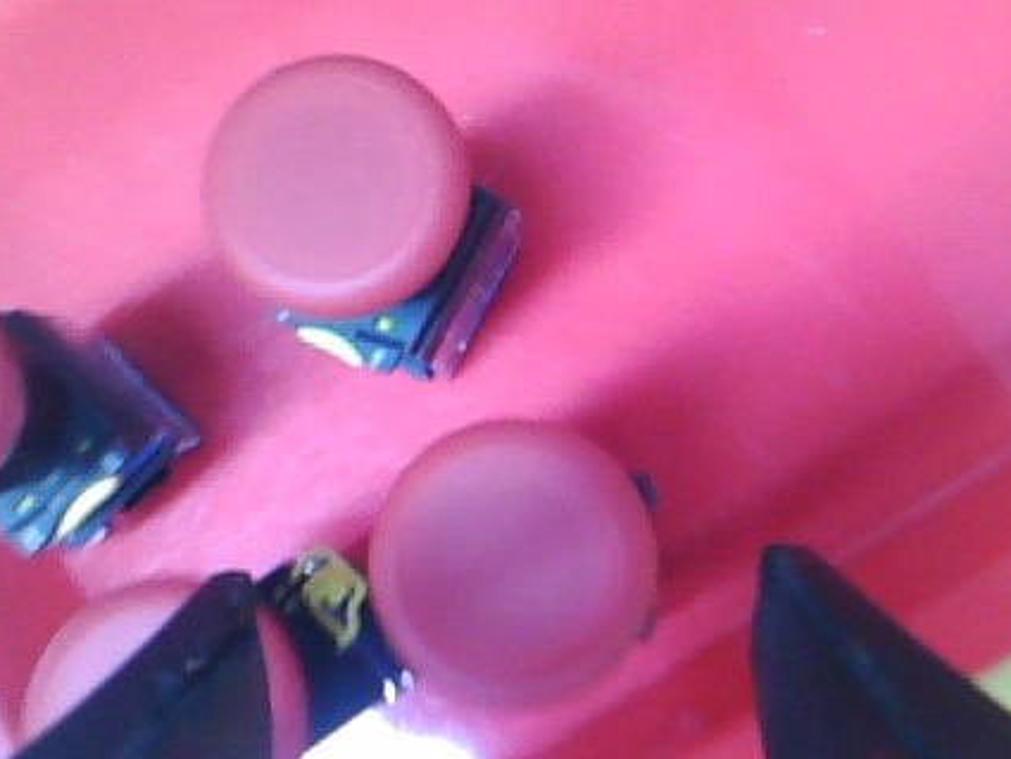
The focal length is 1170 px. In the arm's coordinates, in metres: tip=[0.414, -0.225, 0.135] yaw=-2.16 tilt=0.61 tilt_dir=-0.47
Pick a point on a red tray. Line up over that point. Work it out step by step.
Red tray: pixel (864, 98)
Spot straight below the gripper: (549, 648)
Gap right in the image ≈ 0.063 m
Gap up in the image ≈ 0.104 m
Image right, in the arm's axes = (cos(yaw), sin(yaw)) = (cos(-2.16), sin(-2.16)) = (-0.556, -0.831)
Image up, in the arm's axes = (-sin(yaw), cos(yaw)) = (0.831, -0.556)
Move = gap right · image right + gap up · image up = 0.063 · (-0.556, -0.831) + 0.104 · (0.831, -0.556) = (0.051, -0.110) m
Target = tip + move = (0.414, -0.225) + (0.051, -0.110) = (0.465, -0.335) m
Distance to move = √(0.051² + (-0.110)²) = 0.121 m
Lined up before the move (within 0.02 m)? 0.121 ≥ 0.02, so no
